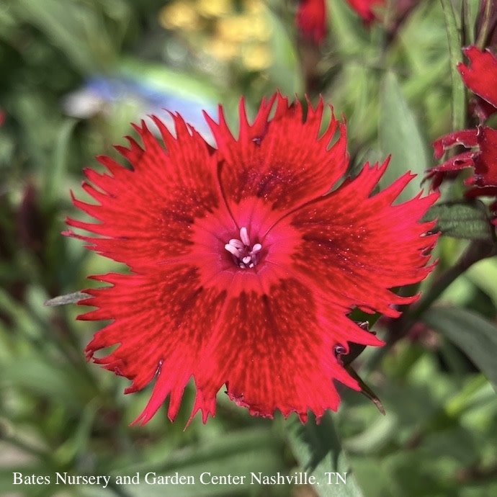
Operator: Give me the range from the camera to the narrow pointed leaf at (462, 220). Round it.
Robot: about 4 inches
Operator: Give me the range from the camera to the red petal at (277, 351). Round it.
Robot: about 4 inches
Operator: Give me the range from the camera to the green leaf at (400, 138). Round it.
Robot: about 5 inches
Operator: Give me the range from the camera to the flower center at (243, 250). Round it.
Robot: about 4 inches
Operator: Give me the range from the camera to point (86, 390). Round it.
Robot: about 6 inches
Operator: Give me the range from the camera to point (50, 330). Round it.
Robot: about 7 inches
